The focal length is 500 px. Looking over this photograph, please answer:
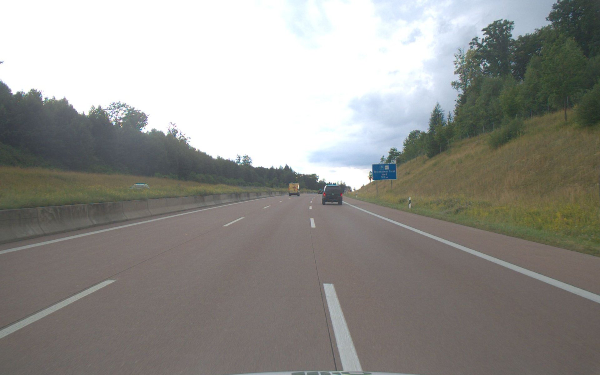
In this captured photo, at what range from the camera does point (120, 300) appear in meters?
6.68

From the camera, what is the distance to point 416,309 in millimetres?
6455

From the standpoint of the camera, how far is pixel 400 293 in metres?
7.43

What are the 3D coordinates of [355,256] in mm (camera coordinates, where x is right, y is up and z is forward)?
(1129, -1535, 11322)

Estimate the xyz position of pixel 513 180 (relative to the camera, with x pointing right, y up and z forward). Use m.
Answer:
(14.83, 0.28, 35.83)

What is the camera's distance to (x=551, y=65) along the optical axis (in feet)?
148

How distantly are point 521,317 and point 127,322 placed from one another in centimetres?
463

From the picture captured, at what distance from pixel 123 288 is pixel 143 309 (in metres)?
1.43

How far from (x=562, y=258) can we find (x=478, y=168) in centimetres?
3921

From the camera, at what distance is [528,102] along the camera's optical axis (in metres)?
70.2

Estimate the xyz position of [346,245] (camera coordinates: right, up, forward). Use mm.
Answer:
(1117, -1569, 13559)

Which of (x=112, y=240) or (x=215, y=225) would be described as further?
(x=215, y=225)

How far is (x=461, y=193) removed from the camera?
38149 millimetres

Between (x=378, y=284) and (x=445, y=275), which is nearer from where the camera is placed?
(x=378, y=284)

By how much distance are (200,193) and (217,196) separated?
6.25 metres

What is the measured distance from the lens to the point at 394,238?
1556 centimetres

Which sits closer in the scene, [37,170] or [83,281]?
[83,281]

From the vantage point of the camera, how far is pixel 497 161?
46.7 meters

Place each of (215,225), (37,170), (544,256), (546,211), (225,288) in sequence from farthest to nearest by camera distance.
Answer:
(37,170)
(546,211)
(215,225)
(544,256)
(225,288)

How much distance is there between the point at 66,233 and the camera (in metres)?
15.9

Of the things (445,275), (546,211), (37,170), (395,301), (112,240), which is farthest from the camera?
(37,170)

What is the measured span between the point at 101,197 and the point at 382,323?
1818 centimetres

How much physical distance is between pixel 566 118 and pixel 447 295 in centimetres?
4401
